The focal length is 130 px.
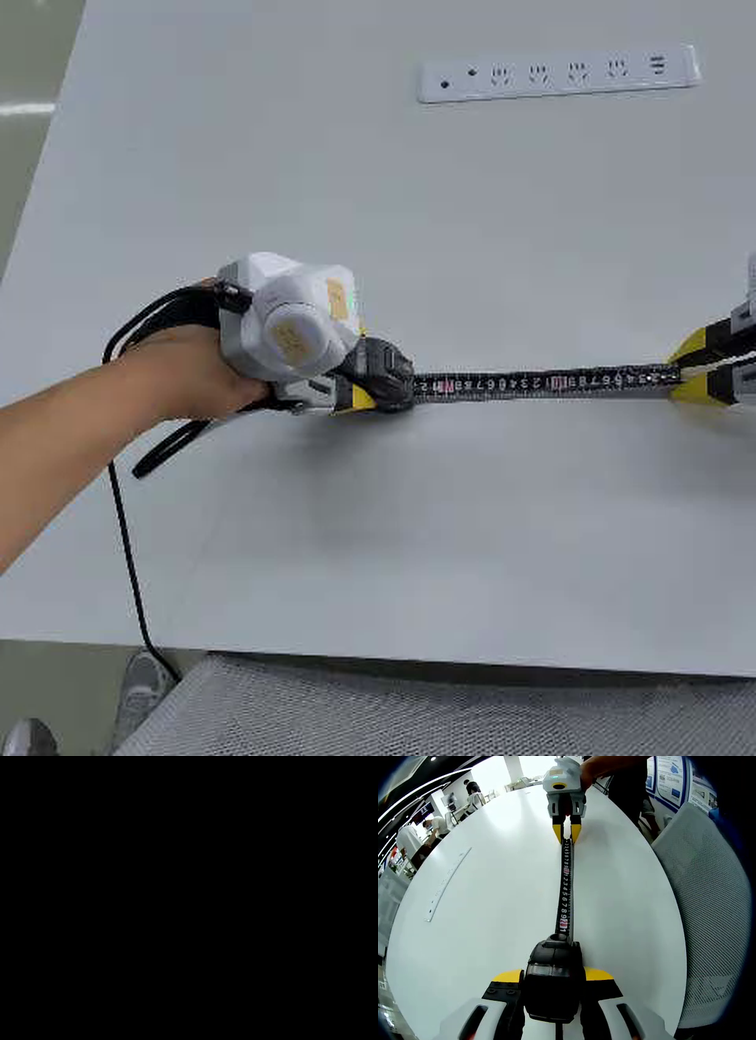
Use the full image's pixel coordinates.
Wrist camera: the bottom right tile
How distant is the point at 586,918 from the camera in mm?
190

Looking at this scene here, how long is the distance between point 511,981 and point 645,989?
0.176 metres

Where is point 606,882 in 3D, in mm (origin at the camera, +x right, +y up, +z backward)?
(70, 28, -225)

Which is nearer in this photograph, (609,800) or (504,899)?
(504,899)

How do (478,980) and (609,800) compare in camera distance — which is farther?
(609,800)

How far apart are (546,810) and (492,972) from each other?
1.897ft

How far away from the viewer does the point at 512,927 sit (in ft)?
0.617

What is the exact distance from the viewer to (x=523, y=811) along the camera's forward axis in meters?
0.488

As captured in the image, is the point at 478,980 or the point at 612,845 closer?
the point at 478,980

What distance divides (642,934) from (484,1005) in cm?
20.7

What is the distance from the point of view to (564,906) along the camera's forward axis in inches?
7.95

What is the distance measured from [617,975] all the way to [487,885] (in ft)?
0.961

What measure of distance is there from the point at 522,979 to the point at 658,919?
215 millimetres

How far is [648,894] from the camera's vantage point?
0.208 meters

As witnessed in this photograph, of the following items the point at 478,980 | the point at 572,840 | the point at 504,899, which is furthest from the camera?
the point at 572,840

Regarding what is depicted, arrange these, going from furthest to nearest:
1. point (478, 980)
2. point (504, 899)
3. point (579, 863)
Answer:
point (579, 863) → point (504, 899) → point (478, 980)

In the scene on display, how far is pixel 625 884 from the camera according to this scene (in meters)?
0.222

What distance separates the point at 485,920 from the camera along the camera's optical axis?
7.75 inches

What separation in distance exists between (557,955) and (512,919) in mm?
132

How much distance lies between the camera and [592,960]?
158mm

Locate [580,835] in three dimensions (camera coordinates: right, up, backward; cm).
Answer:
(3.8, 16.5, -31.6)

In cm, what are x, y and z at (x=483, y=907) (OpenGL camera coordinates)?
(-16.0, -1.7, -21.2)

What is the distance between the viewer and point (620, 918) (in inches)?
7.38
